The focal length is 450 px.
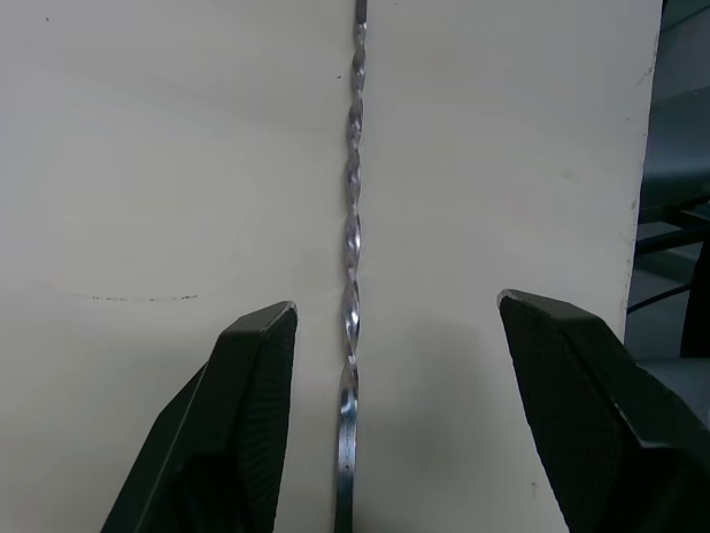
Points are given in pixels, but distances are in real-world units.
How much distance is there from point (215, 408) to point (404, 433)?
57 mm

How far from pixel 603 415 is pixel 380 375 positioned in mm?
59

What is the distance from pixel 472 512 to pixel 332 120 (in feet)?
0.371

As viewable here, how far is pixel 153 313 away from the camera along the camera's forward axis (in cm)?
11.7

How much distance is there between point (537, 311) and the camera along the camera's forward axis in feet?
0.263

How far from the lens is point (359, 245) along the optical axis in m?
0.126

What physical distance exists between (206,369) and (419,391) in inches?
2.30

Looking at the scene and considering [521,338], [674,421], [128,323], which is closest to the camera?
[674,421]

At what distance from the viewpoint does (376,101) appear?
145mm

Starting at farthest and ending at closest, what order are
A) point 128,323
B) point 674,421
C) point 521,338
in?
point 128,323, point 521,338, point 674,421

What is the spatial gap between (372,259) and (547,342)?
5.8 cm

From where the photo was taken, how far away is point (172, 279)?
121 mm

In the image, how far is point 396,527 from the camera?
9.7cm

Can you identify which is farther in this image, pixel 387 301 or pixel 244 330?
pixel 387 301

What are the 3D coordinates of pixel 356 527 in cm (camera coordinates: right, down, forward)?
(0.0, 5.7, 9.8)

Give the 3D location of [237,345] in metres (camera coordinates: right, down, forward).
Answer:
(-0.019, 0.013, 0.072)

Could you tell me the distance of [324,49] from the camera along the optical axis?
0.152m

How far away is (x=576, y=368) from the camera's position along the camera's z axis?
66 mm

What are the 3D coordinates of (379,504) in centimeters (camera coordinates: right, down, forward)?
(0.5, 5.3, 9.9)

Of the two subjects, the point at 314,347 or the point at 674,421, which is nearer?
the point at 674,421

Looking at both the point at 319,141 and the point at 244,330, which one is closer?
the point at 244,330

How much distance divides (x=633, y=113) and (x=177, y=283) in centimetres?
15.8

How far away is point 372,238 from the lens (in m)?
0.127
